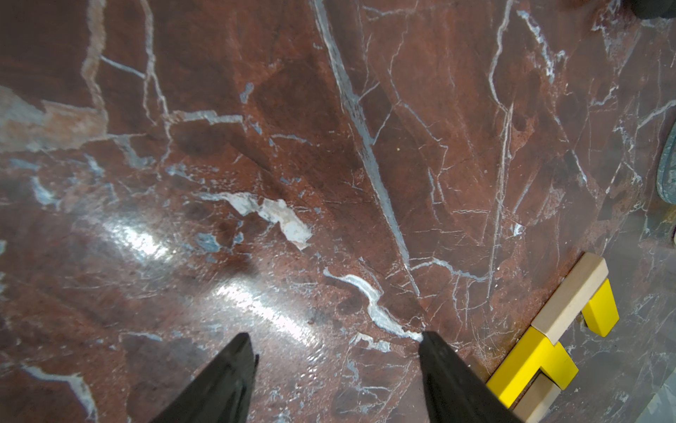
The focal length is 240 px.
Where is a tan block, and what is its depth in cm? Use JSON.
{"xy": [585, 278], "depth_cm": 22.7}
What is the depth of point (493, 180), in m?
0.17
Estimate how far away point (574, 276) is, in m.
0.23
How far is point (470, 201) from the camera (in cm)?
16.3
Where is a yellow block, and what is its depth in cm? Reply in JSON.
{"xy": [599, 312], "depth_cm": 25.4}
